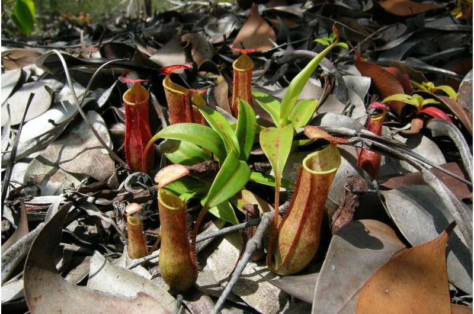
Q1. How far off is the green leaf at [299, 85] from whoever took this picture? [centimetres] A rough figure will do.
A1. Close to 30 cm.

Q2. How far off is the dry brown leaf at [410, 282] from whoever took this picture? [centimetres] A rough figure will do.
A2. Close to 23 cm.

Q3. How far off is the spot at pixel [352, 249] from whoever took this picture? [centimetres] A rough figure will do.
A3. Close to 25 cm.

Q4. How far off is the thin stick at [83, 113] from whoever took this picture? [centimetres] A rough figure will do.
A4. Close to 30 cm.

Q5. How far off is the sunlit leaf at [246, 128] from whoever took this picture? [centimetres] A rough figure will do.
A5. Close to 30 cm.

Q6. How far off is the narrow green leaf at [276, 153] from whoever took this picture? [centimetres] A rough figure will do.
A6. Close to 27 cm.

